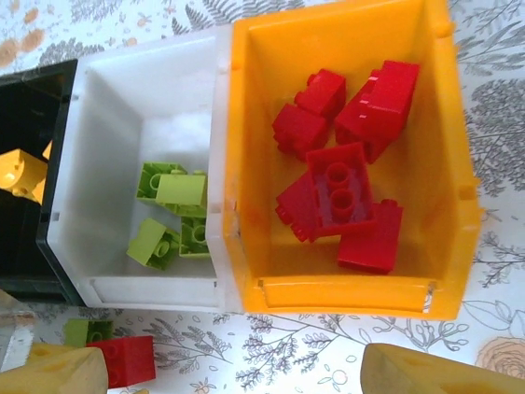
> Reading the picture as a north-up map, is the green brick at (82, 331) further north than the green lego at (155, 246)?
no
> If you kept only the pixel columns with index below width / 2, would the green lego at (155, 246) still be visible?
yes
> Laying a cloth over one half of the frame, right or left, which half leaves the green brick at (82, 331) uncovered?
right
